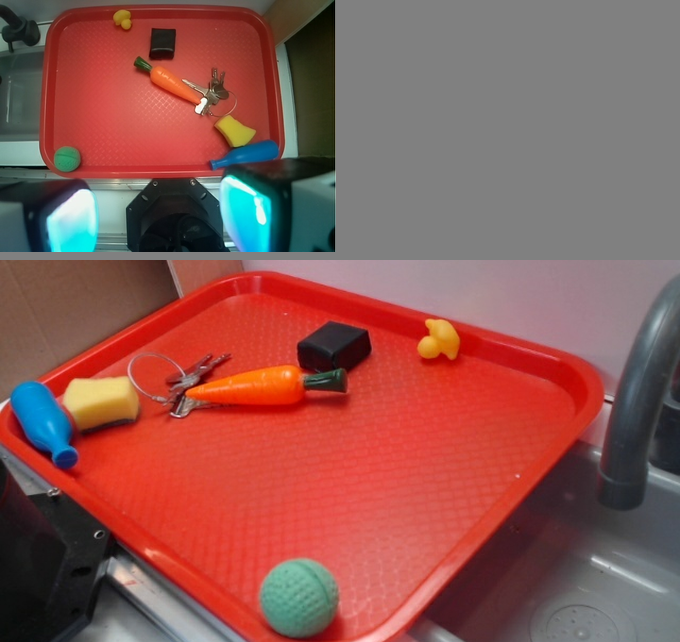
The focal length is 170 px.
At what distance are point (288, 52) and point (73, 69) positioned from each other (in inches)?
16.85

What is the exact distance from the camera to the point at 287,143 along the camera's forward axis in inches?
12.59

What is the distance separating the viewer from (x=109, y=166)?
0.306m

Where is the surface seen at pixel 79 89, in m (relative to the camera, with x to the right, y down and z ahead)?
(-0.149, -0.073, 0.319)

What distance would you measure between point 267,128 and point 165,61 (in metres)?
0.229

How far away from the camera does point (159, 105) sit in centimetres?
31.7

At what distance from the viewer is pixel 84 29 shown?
32.9 centimetres

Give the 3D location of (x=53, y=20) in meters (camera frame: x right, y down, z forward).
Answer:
(-0.221, -0.224, 0.335)

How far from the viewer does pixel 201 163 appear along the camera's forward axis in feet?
1.015

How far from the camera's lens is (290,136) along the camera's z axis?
1.055 feet

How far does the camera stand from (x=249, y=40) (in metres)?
0.330

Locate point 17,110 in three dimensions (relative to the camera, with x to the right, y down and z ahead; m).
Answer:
(-0.285, -0.037, 0.326)

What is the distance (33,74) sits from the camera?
33.1cm

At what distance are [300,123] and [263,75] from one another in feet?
0.381

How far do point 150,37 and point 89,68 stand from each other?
0.130m

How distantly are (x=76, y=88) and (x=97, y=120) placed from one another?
0.248 feet

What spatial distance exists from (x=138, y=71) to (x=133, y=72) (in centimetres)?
1.0

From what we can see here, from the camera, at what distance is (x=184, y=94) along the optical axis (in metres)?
0.307
